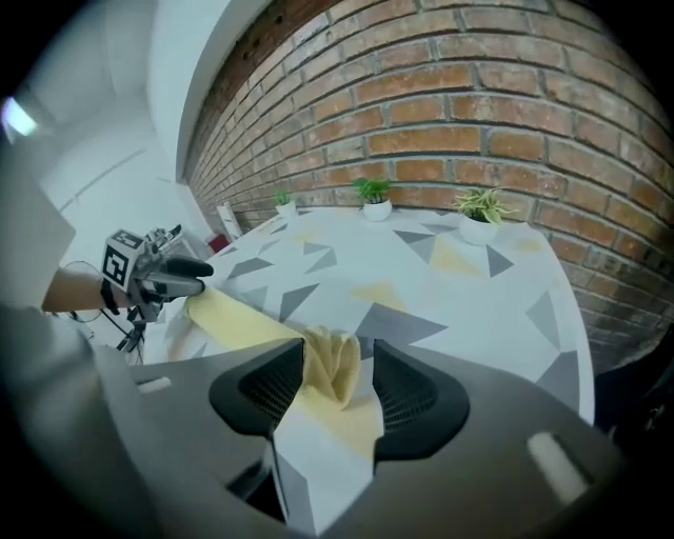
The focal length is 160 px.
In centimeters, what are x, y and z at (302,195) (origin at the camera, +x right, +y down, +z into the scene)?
(-12.8, -23.8, 52.5)

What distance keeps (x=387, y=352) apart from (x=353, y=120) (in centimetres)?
42.4

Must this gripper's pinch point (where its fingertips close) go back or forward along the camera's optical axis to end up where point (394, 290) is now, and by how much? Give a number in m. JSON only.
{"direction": "forward", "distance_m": 0.078}

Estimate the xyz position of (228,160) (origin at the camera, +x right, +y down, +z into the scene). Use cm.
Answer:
(-60.4, -55.7, 66.6)

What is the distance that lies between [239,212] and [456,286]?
120.1cm

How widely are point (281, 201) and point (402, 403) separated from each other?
1.897 ft

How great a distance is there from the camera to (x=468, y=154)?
0.208 m

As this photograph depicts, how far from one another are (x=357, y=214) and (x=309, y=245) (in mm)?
162

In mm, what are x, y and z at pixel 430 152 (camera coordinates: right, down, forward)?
(178, -217, 248)

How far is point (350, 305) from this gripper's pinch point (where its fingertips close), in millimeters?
78

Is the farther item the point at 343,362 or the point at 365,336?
the point at 365,336

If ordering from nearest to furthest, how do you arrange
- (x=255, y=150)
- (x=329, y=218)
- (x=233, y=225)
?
1. (x=329, y=218)
2. (x=255, y=150)
3. (x=233, y=225)

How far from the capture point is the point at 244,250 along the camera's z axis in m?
0.402

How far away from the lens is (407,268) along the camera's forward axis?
0.676ft

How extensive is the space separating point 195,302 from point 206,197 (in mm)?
1724

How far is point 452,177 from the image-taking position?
25.1 centimetres

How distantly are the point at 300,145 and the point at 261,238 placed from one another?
301 mm

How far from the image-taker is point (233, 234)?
3.475 feet

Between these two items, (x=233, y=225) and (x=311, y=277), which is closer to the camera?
(x=311, y=277)

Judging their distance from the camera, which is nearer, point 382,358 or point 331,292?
point 382,358

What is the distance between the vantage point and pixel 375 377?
0.297 ft

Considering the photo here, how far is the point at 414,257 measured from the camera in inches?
8.67

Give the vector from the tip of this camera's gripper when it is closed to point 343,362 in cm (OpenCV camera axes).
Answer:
(1.1, 2.5, 0.6)

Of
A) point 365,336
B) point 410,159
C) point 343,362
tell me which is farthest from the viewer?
point 410,159

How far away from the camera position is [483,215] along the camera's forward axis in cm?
17.7

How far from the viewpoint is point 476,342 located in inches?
4.22

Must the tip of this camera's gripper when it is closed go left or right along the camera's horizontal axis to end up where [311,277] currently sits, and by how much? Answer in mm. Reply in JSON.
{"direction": "left", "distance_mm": 36}
